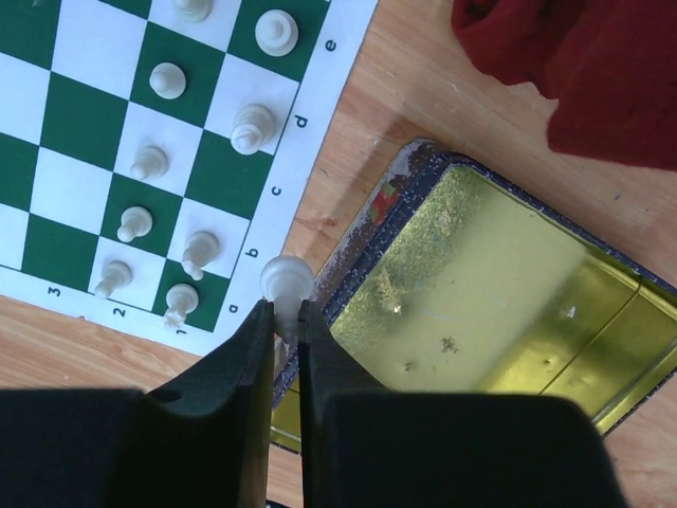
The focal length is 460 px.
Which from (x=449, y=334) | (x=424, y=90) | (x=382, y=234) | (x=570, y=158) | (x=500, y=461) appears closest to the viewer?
(x=500, y=461)

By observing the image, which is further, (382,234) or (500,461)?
(382,234)

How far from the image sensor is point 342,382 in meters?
0.081

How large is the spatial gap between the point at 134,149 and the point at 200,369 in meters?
0.170

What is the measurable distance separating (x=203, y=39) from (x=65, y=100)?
0.073m

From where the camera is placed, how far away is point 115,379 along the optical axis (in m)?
0.275

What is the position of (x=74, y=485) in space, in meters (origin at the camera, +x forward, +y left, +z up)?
(0.028, 0.017, -0.015)

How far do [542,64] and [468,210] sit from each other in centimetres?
7.7

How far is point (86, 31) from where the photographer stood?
19.5cm

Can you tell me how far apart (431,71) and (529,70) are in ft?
0.145

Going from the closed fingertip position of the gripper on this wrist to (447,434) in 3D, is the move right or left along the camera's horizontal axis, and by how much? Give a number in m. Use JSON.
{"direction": "right", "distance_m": 0.024}

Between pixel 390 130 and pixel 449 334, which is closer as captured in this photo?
pixel 390 130

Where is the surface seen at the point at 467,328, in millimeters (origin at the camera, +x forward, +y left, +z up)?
(278, -76, -45)

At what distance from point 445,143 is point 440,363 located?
5.31 inches

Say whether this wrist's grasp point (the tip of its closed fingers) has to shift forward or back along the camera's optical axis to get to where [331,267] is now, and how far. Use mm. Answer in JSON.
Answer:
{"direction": "forward", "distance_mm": 93}

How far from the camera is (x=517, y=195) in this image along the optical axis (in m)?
0.192

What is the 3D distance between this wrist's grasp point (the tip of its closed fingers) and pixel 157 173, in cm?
11.8

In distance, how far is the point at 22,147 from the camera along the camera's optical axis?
0.697 ft

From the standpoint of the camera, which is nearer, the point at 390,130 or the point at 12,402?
the point at 12,402

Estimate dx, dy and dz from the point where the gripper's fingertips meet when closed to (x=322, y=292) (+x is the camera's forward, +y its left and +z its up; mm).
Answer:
(85, -8, -1)

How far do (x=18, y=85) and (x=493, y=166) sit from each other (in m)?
0.237

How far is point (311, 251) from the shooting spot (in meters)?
0.253

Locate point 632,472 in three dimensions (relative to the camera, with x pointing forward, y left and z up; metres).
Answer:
(0.351, -0.217, -0.162)

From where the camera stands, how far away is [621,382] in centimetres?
26.1

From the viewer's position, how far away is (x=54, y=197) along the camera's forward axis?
224 millimetres

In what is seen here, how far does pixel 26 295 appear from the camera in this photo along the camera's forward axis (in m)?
0.244

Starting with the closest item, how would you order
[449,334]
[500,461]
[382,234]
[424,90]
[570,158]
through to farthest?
[500,461], [382,234], [424,90], [570,158], [449,334]
